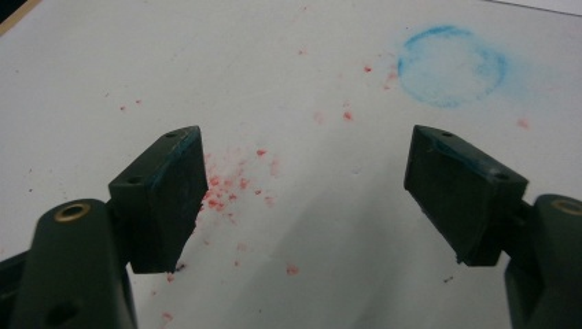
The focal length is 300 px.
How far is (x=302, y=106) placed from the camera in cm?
15.3

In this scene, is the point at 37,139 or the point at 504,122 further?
the point at 37,139

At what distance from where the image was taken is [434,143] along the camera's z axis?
88 millimetres

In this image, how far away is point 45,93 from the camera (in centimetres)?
22.1

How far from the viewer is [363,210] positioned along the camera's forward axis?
0.121 metres

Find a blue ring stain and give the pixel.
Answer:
(449, 65)

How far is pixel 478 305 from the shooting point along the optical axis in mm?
98

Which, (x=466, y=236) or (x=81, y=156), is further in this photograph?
(x=81, y=156)

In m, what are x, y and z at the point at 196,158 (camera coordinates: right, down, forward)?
(-0.032, -0.002, 0.100)

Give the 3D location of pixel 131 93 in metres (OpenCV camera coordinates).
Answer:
(-0.105, -0.047, 0.194)

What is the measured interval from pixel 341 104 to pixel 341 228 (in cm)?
6.1

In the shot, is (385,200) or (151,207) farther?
(385,200)

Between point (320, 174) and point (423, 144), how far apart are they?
0.050 m

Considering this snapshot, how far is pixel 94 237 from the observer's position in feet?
0.205

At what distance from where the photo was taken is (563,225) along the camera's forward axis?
0.064 meters

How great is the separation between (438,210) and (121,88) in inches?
8.02

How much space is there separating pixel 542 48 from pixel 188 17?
0.697 feet

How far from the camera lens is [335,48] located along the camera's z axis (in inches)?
6.45
